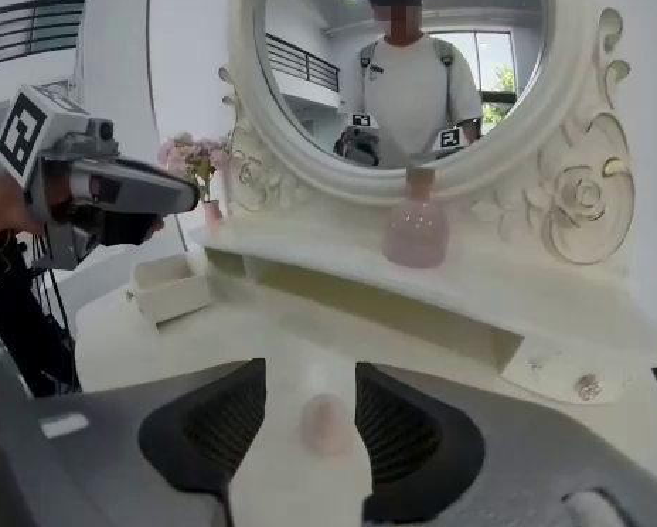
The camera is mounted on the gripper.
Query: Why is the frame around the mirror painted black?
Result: It isn't black; the frame is white.
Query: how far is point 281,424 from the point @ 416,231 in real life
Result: 23.0 cm.
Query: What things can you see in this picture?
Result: A white vanity with an ornate mirror, a small open drawer, flowers in a vase, a pink glass vessel, a small pinkish round object, and grippers.
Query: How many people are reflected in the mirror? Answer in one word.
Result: One
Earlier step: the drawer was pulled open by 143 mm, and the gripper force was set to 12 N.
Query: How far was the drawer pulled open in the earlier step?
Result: 143 mm
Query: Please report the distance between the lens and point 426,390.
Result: 6.8 cm.
